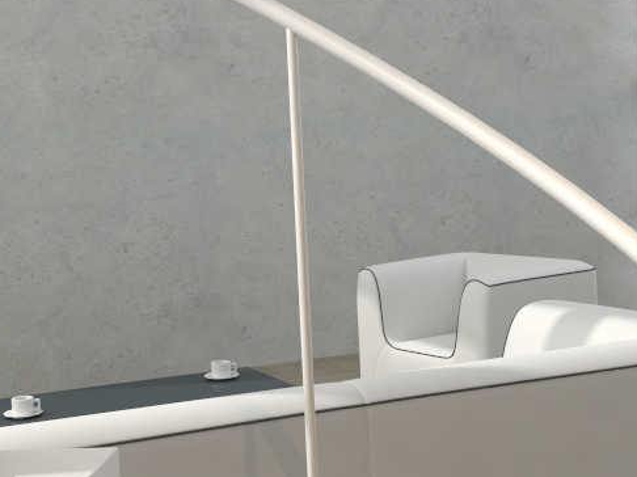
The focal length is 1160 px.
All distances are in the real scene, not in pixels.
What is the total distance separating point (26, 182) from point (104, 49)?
0.84m

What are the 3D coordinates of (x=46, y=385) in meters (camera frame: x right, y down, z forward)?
(-1.45, 0.79, 6.17)

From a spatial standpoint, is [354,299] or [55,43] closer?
[55,43]

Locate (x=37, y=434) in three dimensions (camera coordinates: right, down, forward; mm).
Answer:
(-589, 410, 2425)

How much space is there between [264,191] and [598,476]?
3.86m

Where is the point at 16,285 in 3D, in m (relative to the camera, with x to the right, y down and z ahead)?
(-1.59, 0.25, 6.06)

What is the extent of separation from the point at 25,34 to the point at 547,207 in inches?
138

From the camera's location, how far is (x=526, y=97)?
748 cm

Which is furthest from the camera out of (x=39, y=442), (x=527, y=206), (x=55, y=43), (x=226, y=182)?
(x=527, y=206)

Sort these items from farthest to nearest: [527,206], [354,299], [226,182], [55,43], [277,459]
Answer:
[527,206] > [354,299] > [226,182] > [55,43] > [277,459]

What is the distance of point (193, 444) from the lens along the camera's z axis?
2.54 meters

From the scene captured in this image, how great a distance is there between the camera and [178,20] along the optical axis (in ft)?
20.9

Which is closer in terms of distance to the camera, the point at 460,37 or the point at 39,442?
the point at 39,442

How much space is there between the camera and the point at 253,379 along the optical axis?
4.46m

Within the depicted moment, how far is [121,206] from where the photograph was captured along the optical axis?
6.30 m

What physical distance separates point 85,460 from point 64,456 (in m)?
0.05

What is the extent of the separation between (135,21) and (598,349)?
388 cm

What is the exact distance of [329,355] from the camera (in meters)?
6.94

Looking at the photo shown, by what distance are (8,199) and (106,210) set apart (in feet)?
1.78

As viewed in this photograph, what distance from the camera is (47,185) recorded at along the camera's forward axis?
20.0 feet

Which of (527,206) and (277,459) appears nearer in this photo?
(277,459)

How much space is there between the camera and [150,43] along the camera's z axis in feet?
20.7

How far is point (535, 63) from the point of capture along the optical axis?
7500mm
